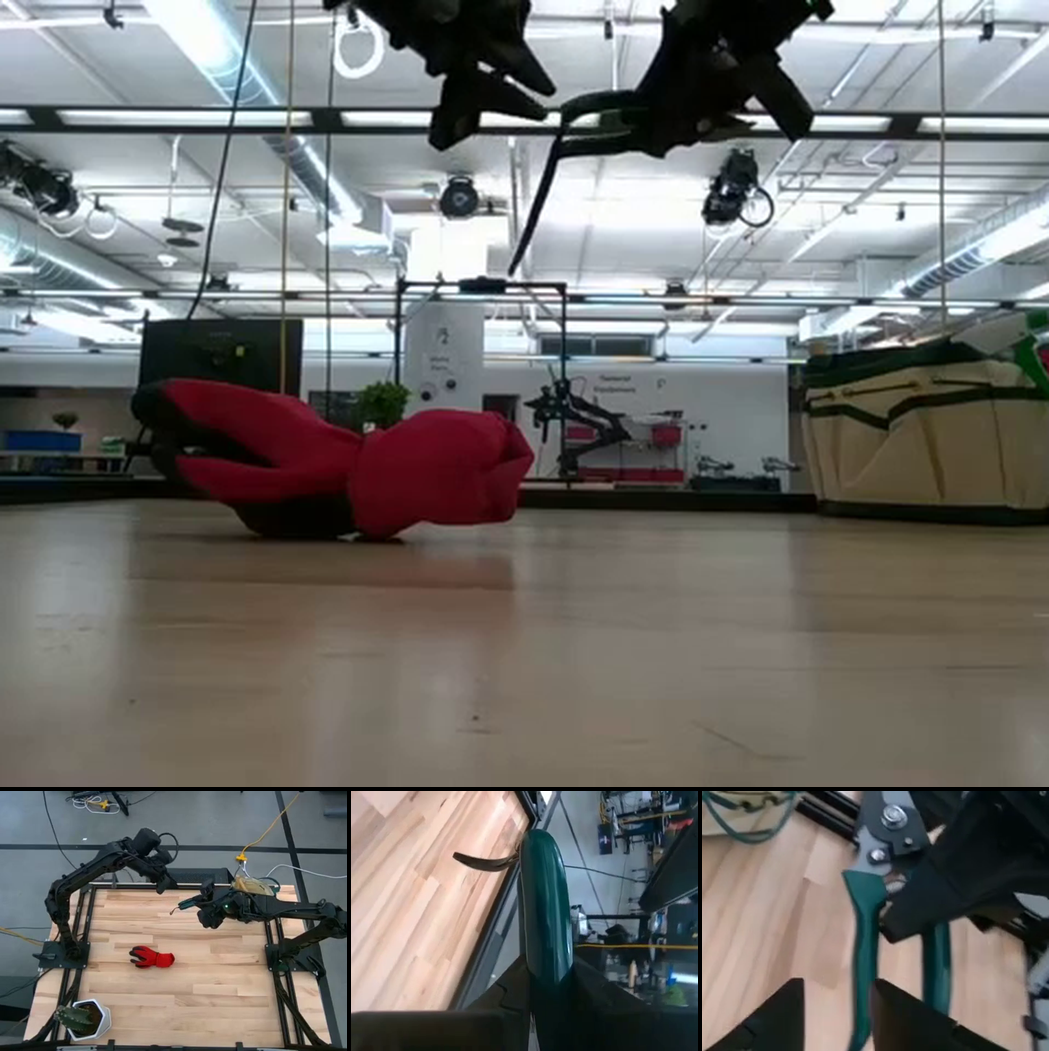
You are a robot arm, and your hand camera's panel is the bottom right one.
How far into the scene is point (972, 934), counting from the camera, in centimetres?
Somewhere near 71.6 centimetres.
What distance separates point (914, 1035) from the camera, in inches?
Close to 2.9 inches.
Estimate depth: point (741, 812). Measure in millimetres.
429 millimetres, roughly.
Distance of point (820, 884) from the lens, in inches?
Point (820, 884) sits about 22.0 inches away.
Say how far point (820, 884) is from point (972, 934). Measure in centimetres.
approx 31.5 centimetres
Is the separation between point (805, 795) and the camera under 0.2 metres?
No.
